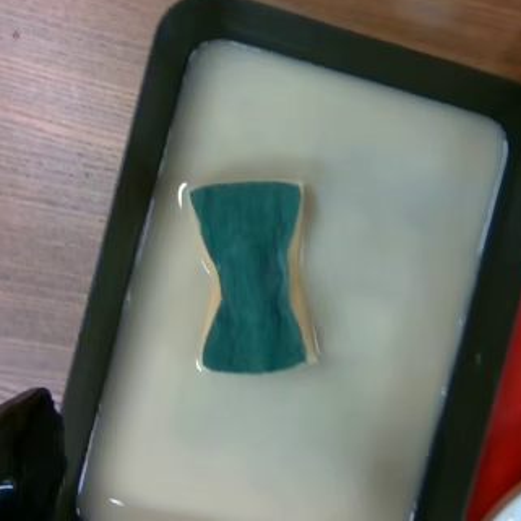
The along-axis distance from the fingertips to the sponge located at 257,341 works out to 12.1 cm.
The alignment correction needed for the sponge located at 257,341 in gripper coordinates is 3.0 cm left and 7.8 cm down.
